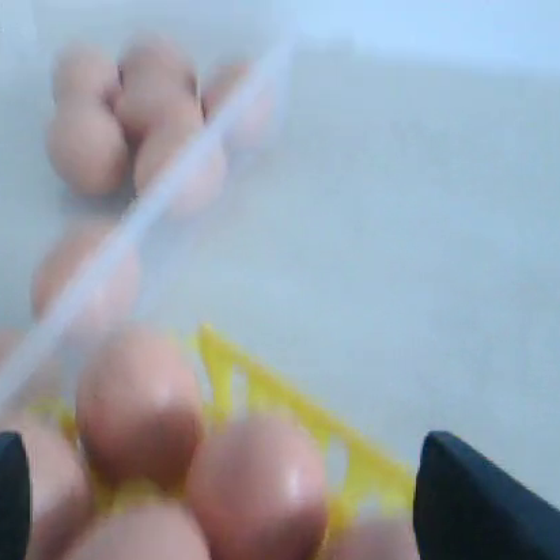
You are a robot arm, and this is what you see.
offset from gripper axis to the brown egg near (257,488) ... right by 0.8 cm, down by 3.5 cm
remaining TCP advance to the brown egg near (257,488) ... 4.4 cm
